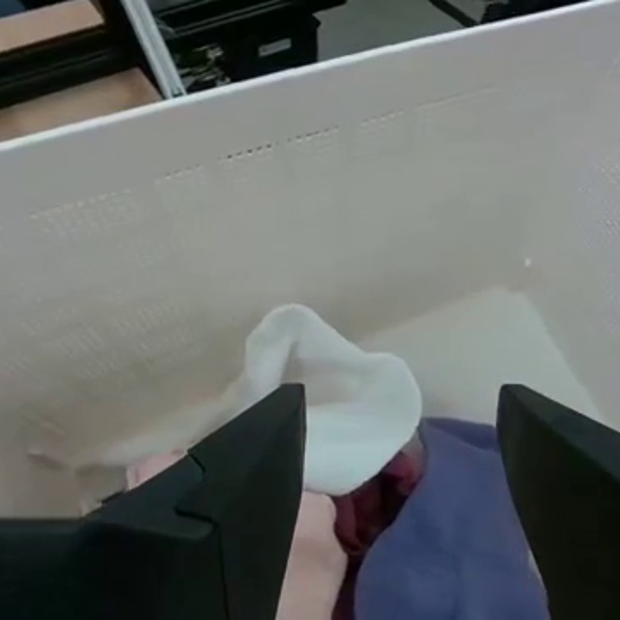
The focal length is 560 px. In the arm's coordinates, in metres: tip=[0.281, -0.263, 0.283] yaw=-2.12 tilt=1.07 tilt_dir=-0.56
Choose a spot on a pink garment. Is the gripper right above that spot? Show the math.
Pink garment: pixel (317, 557)
Where the gripper would land: (379, 595)
Offset right in the picture: about -0.023 m
Offset up in the picture: about 0.011 m
Picture right, in the arm's axes = (cos(yaw), sin(yaw)) = (cos(-2.12), sin(-2.12)) = (-0.522, -0.853)
Picture up, in the arm's axes = (-sin(yaw), cos(yaw)) = (0.853, -0.522)
Move = offset right * picture right + offset up * picture up = -0.023 * (-0.522, -0.853) + 0.011 * (0.853, -0.522) = (0.021, 0.014) m
Goal = tip + move = (0.281, -0.263) + (0.021, 0.014) = (0.302, -0.249) m
Length of the move = sqrt(0.021^2 + 0.014^2) = 0.025 m
Lined up (within 0.02 m)? 0.025 >= 0.02, so no
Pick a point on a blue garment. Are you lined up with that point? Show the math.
Blue garment: pixel (446, 567)
Where the gripper would land: (379, 595)
Offset right in the picture: about 0.028 m
Offset up in the picture: about 0.012 m
Picture right, in the arm's axes = (cos(yaw), sin(yaw)) = (cos(-2.12), sin(-2.12)) = (-0.522, -0.853)
Picture up, in the arm's axes = (-sin(yaw), cos(yaw)) = (0.853, -0.522)
Move = offset right * picture right + offset up * picture up = 0.028 * (-0.522, -0.853) + 0.012 * (0.853, -0.522) = (-0.004, -0.030) m
Goal = tip + move = (0.281, -0.263) + (-0.004, -0.030) = (0.277, -0.293) m
Length of the move = sqrt((-0.004)^2 + (-0.030)^2) = 0.030 m
Lined up (within 0.02 m)? 0.030 >= 0.02, so no
